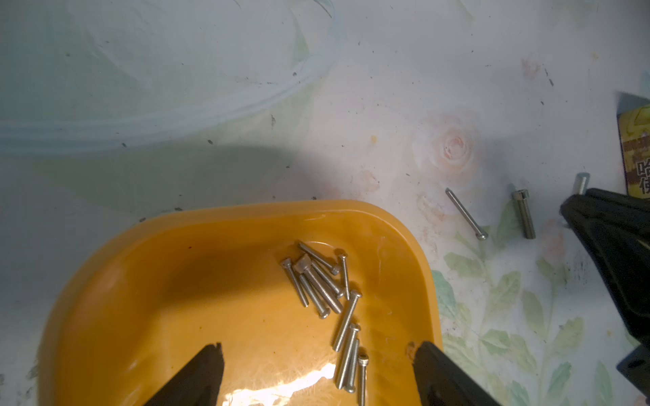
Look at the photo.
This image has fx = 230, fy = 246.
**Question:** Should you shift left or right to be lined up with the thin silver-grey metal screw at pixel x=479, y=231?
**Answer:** right

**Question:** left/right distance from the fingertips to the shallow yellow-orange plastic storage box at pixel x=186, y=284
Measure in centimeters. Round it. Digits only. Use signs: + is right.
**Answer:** -8

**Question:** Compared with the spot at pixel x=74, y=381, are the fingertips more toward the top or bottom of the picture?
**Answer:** Top.

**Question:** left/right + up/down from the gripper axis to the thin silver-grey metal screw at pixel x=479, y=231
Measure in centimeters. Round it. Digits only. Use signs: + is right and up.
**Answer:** [15, -2]

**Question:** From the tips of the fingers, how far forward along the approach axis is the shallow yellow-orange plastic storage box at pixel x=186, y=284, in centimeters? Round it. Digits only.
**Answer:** 5

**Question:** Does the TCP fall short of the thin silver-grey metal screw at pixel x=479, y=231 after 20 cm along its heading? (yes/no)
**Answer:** No.

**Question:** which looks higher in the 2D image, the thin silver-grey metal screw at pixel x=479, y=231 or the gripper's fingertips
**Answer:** The thin silver-grey metal screw at pixel x=479, y=231.

